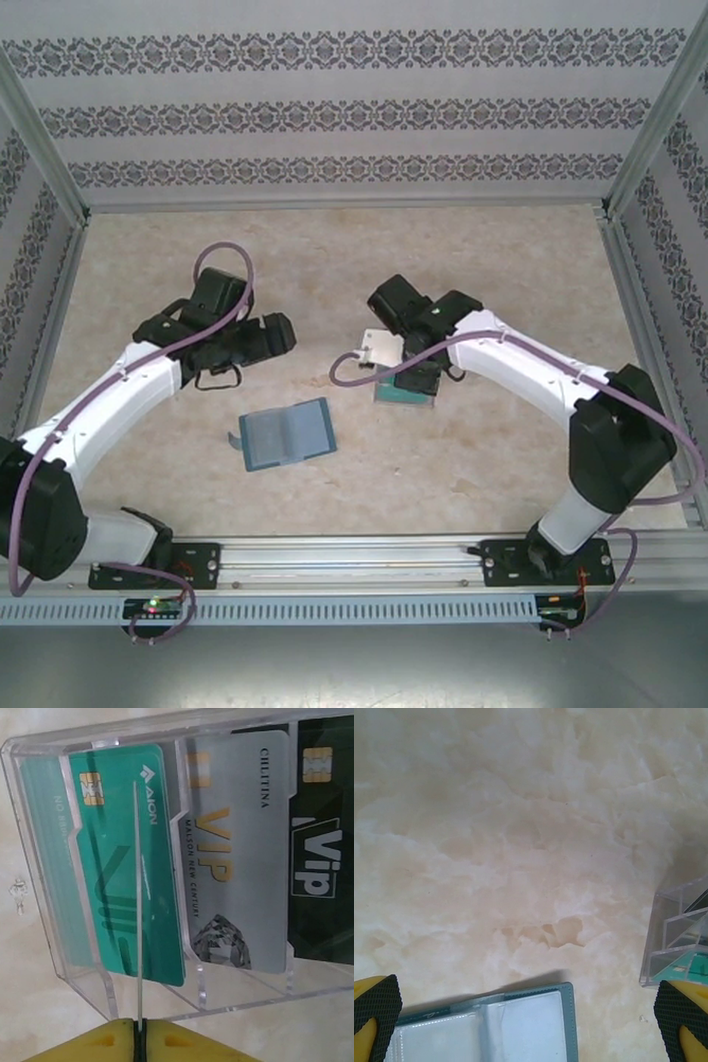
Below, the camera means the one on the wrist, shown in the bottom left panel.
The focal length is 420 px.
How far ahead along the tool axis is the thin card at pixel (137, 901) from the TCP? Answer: 5.9 centimetres.
